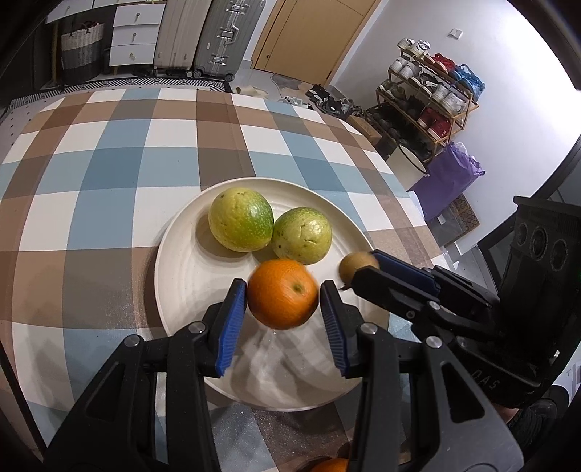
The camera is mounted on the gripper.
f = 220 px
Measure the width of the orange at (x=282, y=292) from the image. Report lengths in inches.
1.6in.
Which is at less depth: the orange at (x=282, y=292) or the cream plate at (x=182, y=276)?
The orange.
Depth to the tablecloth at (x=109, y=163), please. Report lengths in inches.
7.2in.
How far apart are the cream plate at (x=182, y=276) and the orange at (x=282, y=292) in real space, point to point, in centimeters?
8.6cm.
